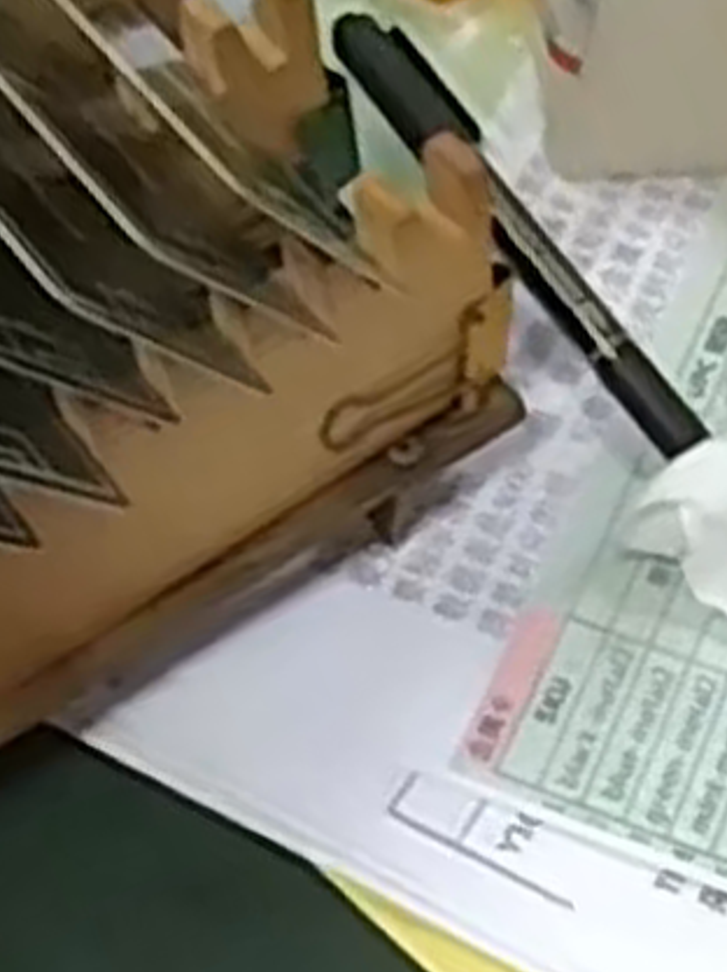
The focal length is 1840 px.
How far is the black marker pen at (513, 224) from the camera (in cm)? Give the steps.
Edges: (343, 14), (691, 450)
True span parallel to the image plane ~ 11.4 cm
Span in pixels = sqrt((691 - 343)**2 + (450 - 14)**2) = 558 px
Depth = focal length * true span / span in pixels = 1840 * 11.4 / 558 = 37.6 cm
